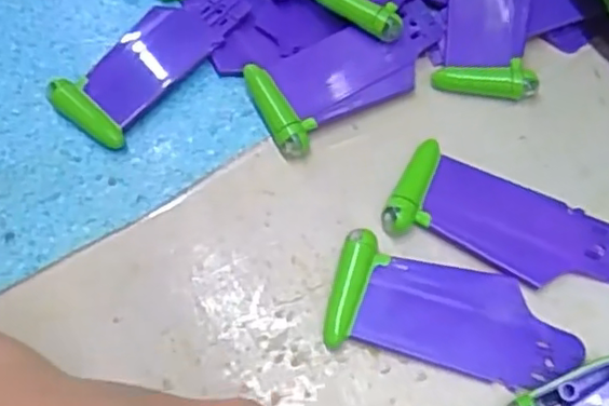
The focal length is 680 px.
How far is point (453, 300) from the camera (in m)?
0.241
